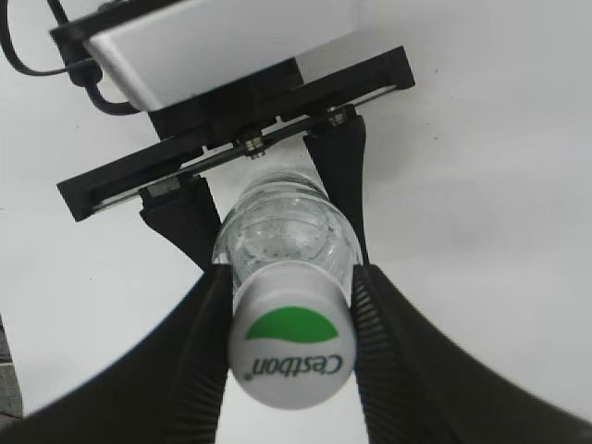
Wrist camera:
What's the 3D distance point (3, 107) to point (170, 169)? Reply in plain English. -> Best guess: 152 millimeters.
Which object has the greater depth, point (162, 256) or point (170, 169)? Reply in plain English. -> Point (162, 256) is deeper.
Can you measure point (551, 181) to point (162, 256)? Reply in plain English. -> They're about 264 millimeters apart.
